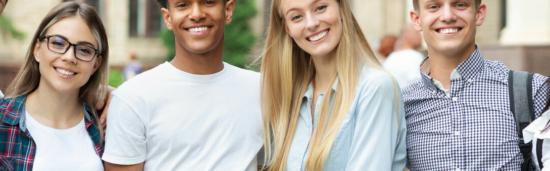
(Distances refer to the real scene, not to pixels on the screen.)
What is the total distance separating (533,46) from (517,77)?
11.9m

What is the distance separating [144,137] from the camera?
3043mm

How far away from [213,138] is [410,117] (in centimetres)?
79

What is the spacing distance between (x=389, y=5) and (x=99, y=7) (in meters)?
9.00

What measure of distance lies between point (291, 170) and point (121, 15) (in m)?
21.5

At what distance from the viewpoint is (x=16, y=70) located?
3.71 meters

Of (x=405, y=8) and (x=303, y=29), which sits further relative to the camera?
(x=405, y=8)

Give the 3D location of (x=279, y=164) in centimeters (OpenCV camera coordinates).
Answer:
(1, 31, 301)

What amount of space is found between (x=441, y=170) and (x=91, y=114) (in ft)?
4.74

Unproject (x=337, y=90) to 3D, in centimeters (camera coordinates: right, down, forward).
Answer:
(24, 2, 296)

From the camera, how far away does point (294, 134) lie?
303cm

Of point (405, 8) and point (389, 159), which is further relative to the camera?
point (405, 8)

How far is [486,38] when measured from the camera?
76.8 feet

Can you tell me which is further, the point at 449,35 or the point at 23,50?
the point at 23,50

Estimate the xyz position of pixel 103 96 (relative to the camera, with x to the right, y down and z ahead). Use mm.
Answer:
(-743, 49, 3345)

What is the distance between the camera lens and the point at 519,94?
3037mm

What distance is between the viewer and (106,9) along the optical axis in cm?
2377

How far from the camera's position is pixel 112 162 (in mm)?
3008

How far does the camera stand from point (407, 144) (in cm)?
309

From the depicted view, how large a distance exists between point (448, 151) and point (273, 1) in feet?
2.94

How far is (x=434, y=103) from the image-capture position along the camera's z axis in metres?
3.08
